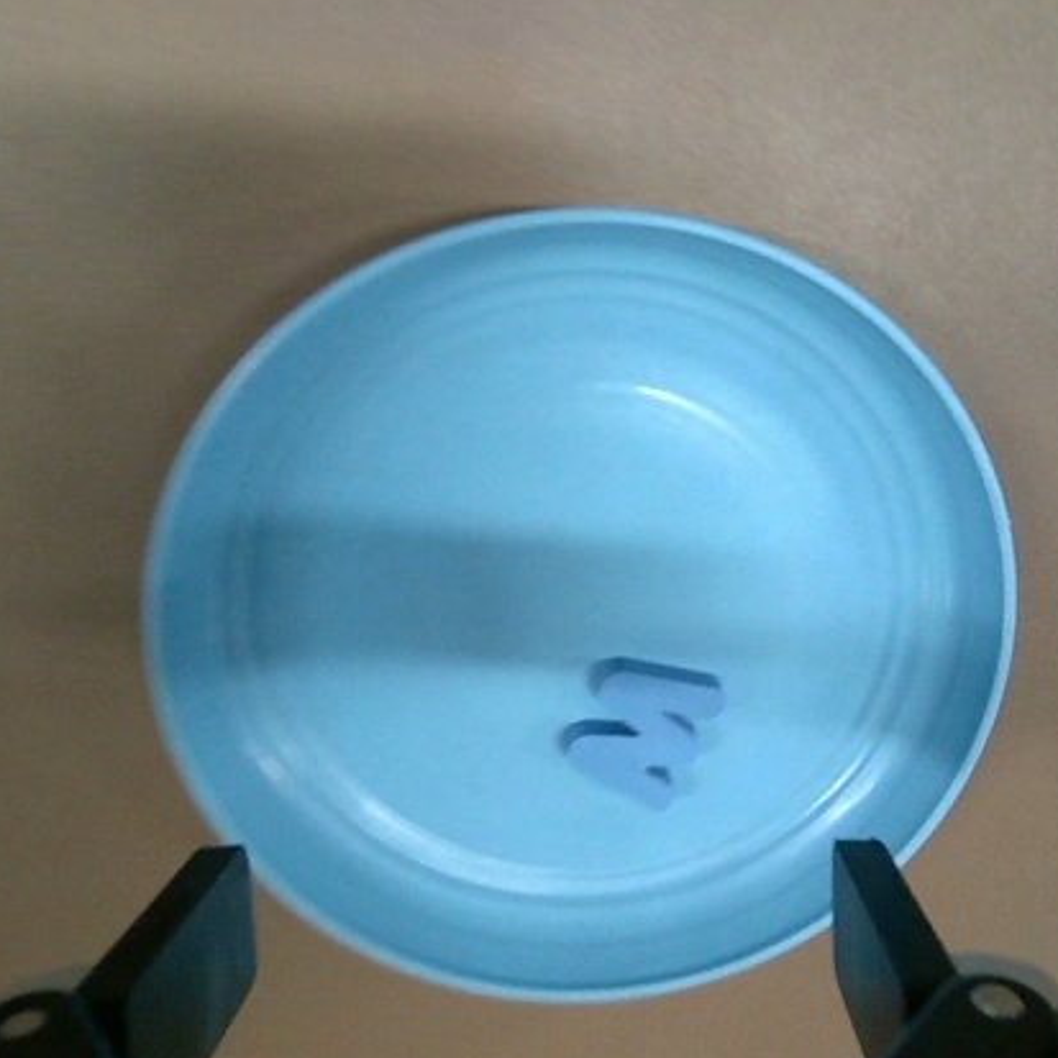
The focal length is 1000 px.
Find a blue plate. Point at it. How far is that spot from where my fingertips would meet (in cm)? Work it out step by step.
Where the fingertips would meet: at (545, 857), depth ≈ 16.4 cm
Blue plate: at (298, 646), depth ≈ 23.9 cm
Forward = object depth - fingertip depth = 23.9 - 16.4 = 7.5 cm
Right of the fingertips ≈ -6.4 cm
Down from the fingertips ≈ -2.3 cm
Total distance = √(forward² + right² + down²) = √(7.5² + (-6.4)² + (-2.3)²) = 10.1 cm
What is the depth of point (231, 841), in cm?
23.4
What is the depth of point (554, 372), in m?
0.226
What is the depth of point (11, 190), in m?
0.215
